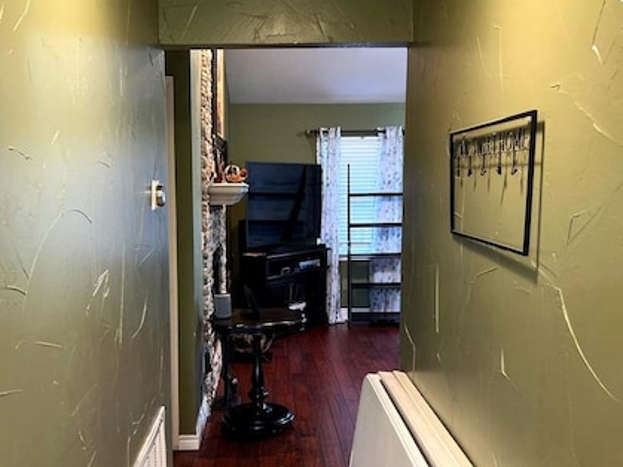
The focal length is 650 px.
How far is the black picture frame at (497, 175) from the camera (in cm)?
139.2
